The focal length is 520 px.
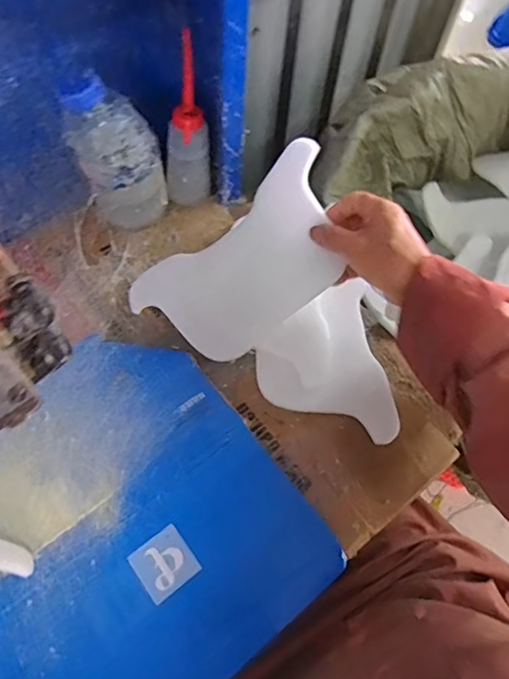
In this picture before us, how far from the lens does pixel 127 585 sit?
1.415 ft

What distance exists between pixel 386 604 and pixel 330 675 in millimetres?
86

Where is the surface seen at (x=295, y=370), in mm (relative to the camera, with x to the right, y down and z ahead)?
(41, 32, 525)

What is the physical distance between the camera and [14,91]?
1.571 feet

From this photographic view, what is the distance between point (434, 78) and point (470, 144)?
0.392ft

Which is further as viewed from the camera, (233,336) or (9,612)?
(233,336)

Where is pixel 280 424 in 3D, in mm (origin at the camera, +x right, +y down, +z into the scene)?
(26, 83, 505)

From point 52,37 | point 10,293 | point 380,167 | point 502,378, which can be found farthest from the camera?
point 380,167

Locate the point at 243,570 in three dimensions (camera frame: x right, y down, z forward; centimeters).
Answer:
(-0.9, 19.8, 44.2)

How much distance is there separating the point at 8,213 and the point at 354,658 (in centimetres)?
54.8

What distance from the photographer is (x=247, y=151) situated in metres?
0.83

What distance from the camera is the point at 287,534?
1.503 feet

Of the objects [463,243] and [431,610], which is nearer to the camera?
[431,610]

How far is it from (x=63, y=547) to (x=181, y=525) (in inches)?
3.96

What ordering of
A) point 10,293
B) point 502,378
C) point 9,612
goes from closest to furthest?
1. point 10,293
2. point 502,378
3. point 9,612

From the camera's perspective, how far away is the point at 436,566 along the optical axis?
1.593ft

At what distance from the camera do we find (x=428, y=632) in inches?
16.64

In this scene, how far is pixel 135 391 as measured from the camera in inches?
19.91

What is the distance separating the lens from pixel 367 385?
51.6 cm

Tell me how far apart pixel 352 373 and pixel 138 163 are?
0.996 ft

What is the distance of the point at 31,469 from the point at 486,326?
40.8 cm

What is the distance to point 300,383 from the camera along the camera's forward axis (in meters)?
0.52

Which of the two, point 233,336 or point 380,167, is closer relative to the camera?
point 233,336
